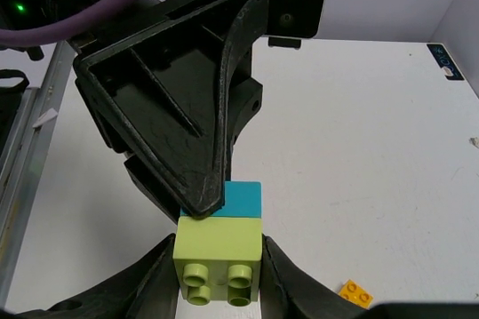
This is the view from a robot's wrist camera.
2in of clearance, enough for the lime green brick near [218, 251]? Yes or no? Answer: yes
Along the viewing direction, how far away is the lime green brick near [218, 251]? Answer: Depth: 12.3cm.
